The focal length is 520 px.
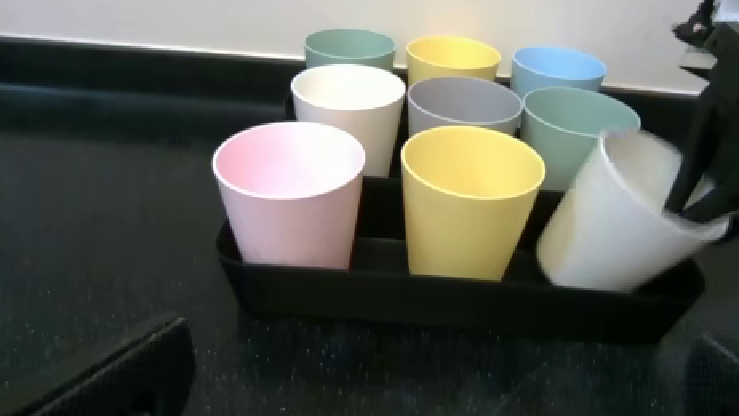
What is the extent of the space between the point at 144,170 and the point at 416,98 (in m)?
0.230

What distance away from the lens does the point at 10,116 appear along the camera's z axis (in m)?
0.509

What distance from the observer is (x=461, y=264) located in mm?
279

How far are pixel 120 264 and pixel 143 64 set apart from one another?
282 mm

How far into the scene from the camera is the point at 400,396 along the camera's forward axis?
257 millimetres

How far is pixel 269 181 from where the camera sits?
302mm

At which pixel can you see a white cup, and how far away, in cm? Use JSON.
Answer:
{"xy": [624, 212], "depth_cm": 24.3}

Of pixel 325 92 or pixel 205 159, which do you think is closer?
pixel 325 92

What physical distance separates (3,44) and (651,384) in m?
0.646

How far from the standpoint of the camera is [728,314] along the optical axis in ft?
0.995

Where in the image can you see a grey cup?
(467, 116)

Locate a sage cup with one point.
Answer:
(349, 52)

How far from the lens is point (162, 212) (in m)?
0.383

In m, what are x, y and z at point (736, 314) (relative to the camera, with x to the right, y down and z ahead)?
(0.228, 0.066, 0.303)

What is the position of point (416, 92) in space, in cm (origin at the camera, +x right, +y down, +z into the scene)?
(3.4, -8.1, 36.0)

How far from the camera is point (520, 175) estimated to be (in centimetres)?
28.6

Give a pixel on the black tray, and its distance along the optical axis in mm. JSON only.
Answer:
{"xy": [439, 300], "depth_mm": 277}

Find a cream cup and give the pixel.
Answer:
[346, 109]

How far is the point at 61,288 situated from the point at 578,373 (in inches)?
11.68

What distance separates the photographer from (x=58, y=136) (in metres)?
0.477

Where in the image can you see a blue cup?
[557,68]

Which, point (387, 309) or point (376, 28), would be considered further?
point (376, 28)
